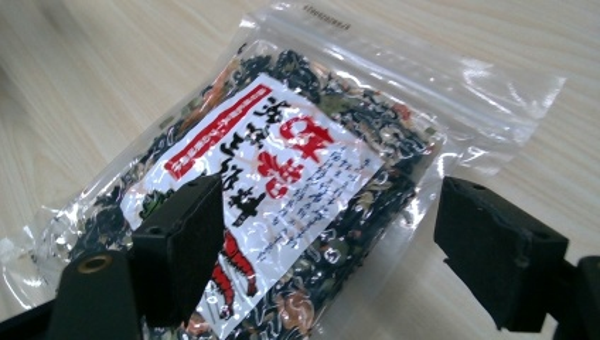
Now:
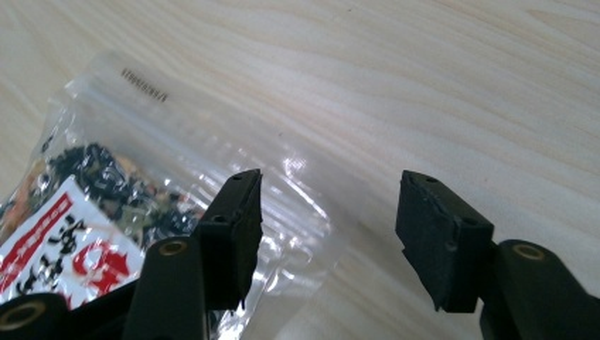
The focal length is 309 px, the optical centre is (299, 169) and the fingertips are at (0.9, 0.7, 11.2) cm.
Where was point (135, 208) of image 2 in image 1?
[331, 98]
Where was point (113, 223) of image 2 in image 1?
[315, 105]
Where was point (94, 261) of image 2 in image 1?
[299, 130]
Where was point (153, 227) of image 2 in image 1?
[349, 112]
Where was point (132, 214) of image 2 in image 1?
[330, 101]
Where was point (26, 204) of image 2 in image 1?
[222, 90]
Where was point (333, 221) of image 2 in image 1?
[519, 116]
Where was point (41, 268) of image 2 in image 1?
[247, 133]
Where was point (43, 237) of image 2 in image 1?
[245, 111]
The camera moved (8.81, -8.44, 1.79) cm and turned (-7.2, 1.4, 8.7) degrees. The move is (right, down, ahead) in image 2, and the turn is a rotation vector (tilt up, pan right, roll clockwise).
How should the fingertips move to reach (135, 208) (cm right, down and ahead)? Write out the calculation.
Match in image 1: (331, 98)
Lens distortion: small
With the camera's turn undone = (331, 98) rotated by (7.2, -1.4, -8.7) degrees = (310, 52)
Parallax in x = 310 - 135 = 175 px
Pixels from centre = 310 - 299 = 11 px
Depth = (focal length × move right - pixels from centre × move ahead) / parallax = (309 × 8.81 - 11 × 1.79) / 175 = (2722.29 - 19.69) / 175 = 2702.6 / 175 = 15.4 cm
Right of the camera = (x - centre x) × depth / focal length = (135 - 299) × 15.4 / 309 = -8.2 cm
Down from the camera = (y - centre y) × depth / focal length = (208 - 169) × 15.4 / 309 = 1.9 cm
From the fingertips = (right, down, depth) - fingertips = (-8.2, 1.9, 15.4) - (0.9, 0.7, 11.2) = (-9.1, 1.2, 4.2) cm
Would the fingertips close on that exact spot? no
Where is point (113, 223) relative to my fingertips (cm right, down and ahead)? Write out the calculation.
Match in image 1: (315, 105)
Lens distortion: small
With the camera's turn undone = (315, 105) rotated by (7.2, -1.4, -8.7) degrees = (295, 62)
Parallax in x = 295 - 113 = 182 px
Pixels from centre = 295 - 299 = -4 px
Depth = (focal length × move right - pixels from centre × move ahead) / parallax = (309 × 8.81 - (-4) × 1.79) / 182 = (2722.29 - (-7.16)) / 182 = 2729.45 / 182 = 15.0 cm
Right of the camera = (x - centre x) × depth / focal length = (113 - 299) × 15.0 / 309 = -9.0 cm
Down from the camera = (y - centre y) × depth / focal length = (223 - 169) × 15.0 / 309 = 2.6 cm
From the fingertips = (right, down, depth) - fingertips = (-9.0, 2.6, 15.0) - (0.9, 0.7, 11.2) = (-9.9, 1.9, 3.8) cm
Would the fingertips close on that exact spot? no
